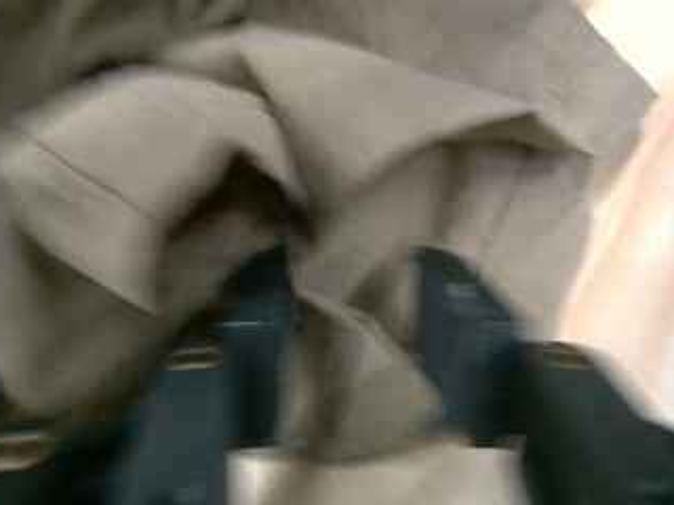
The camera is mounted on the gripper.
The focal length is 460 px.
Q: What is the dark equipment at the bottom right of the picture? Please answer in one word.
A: Gripper
Q: Find the distance between the beige garment at (x=333, y=348) and the camera. Report lengths in inches.
A: 4.0
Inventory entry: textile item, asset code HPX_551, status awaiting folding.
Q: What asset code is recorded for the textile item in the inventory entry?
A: The recorded asset code is HPX_551.
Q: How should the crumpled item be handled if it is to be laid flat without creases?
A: Grasp an edge and spread gently.
Q: Seen from the camera, which is farther off, the spot at (x=668, y=396) or the spot at (x=81, y=192)?
A: spot at (x=668, y=396)
Q: Which is farther from the spot the photo was taken from, the spot at (x=344, y=388) or the spot at (x=83, y=468)?
A: spot at (x=344, y=388)
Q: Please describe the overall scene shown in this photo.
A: A crumpled greyish-tan fabric item fills most of the view, with folds and visible seams. Dark gripper parts with brass-coloured details reach in from the bottom, and a pale, wood-like surface is visible on the right. The image is somewhat blurred.
